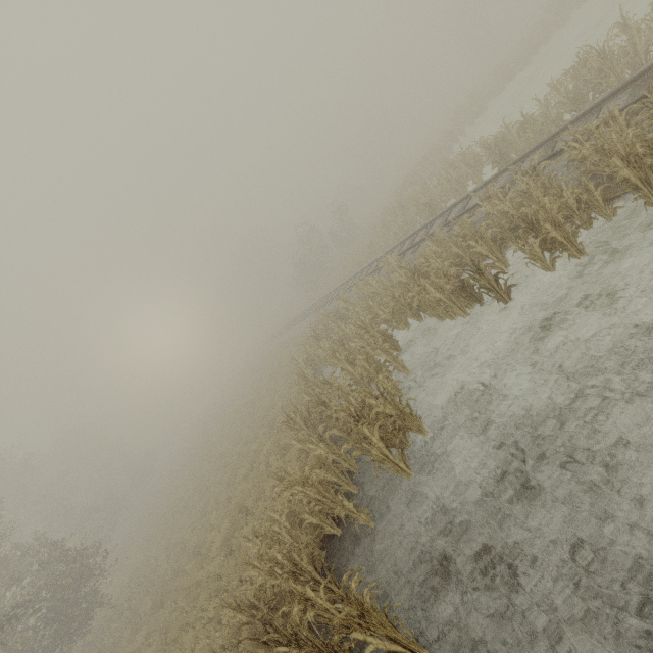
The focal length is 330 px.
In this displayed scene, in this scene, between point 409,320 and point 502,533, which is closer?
point 502,533

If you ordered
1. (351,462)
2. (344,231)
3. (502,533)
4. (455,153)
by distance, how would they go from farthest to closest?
1. (344,231)
2. (455,153)
3. (351,462)
4. (502,533)

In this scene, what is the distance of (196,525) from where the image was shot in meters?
17.5

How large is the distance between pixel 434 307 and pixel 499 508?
233 inches

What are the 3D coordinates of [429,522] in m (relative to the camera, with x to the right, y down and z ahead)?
(1.93, 3.70, 6.14)

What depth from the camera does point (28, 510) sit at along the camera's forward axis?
32.1 m

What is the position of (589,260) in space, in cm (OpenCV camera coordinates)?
(586, -147, 728)

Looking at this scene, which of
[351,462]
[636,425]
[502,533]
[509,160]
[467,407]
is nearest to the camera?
[636,425]

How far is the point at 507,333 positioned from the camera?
7.92m

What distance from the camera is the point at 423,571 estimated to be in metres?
5.58

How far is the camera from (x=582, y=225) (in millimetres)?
7477

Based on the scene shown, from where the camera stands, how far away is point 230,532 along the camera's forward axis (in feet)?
43.4

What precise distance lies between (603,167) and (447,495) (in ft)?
26.1

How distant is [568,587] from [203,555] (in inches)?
545

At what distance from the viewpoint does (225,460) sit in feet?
67.8

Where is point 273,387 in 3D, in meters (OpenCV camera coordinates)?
(-4.00, 4.62, 24.86)

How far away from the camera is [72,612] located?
53.6 ft

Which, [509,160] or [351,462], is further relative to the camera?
[509,160]

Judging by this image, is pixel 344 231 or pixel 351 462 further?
pixel 344 231

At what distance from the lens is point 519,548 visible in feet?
15.3

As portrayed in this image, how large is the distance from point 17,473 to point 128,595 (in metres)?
21.7
